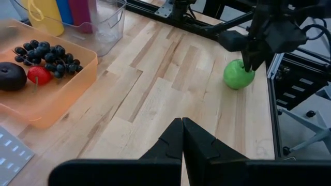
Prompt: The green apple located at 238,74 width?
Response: Best guess: 7.9 cm.

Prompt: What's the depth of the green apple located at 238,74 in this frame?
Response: Looks like 43.4 cm.

